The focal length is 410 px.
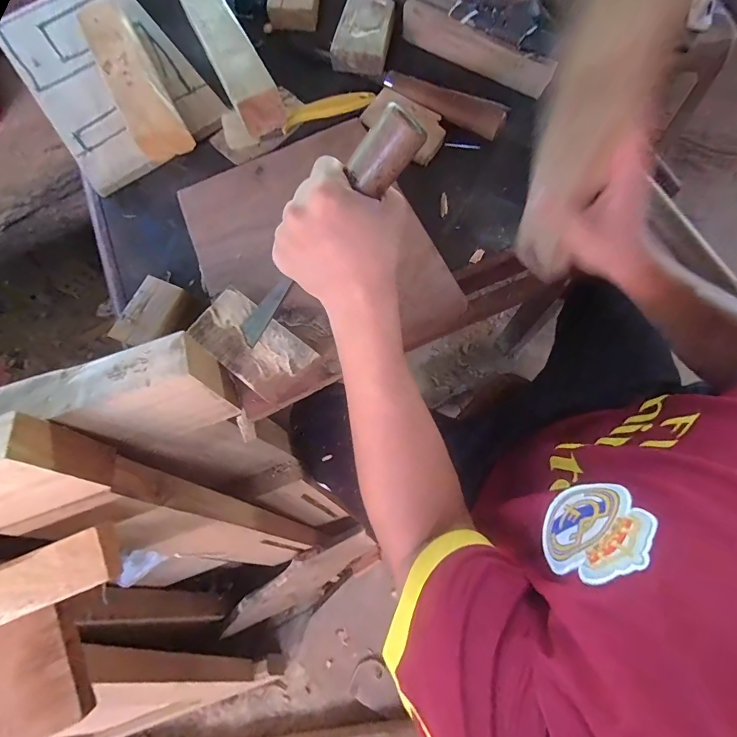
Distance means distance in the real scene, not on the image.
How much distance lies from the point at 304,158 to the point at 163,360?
27.3 cm

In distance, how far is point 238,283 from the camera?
415 millimetres

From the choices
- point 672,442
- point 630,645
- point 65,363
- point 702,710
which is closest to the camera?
point 702,710

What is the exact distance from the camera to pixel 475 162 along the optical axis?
44.8 cm

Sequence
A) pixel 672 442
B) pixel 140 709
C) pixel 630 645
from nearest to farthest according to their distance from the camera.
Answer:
pixel 630 645 → pixel 672 442 → pixel 140 709

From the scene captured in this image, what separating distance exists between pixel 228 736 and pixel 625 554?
1.119 meters

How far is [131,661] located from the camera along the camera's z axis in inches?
23.85

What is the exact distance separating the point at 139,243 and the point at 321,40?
1.145 feet

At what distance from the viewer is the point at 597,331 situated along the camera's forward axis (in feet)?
2.006

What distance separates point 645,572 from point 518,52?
522 millimetres

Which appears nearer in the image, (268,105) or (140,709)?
(268,105)

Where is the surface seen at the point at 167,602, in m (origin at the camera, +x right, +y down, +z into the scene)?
(-0.317, 0.367, 0.702)

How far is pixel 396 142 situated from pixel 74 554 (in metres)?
0.382

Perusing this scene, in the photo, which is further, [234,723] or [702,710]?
[234,723]

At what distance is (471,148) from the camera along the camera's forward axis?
0.449 meters

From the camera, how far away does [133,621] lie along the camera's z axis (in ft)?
2.028

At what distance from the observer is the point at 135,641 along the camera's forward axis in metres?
0.624

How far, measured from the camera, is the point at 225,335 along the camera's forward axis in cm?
36.8

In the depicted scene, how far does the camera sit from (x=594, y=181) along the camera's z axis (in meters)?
0.291

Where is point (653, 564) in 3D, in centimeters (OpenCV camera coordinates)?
(11.6, 7.8, 16.6)

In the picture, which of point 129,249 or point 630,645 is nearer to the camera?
point 630,645

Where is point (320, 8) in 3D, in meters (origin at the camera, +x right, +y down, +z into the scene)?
(-0.059, -0.462, 0.488)

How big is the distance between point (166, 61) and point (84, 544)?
0.535m
